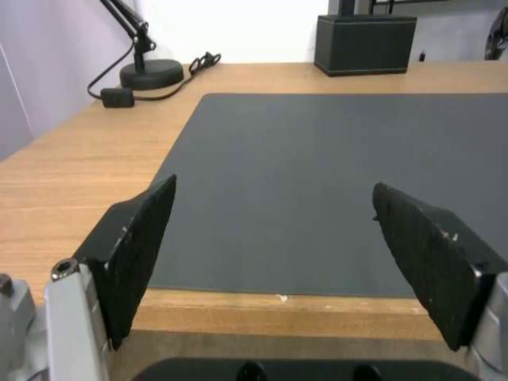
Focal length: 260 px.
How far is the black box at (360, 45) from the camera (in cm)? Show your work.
Real size ≈ 21.7 cm
Edges: (316, 45), (411, 45)
Apparent size = 411 - 316 = 95 px
Distance = focal length × real size / apparent size = 260 × 21.7 / 95 = 59.4 cm
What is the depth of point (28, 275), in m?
0.20
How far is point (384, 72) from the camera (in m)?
0.62
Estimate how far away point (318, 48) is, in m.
0.66
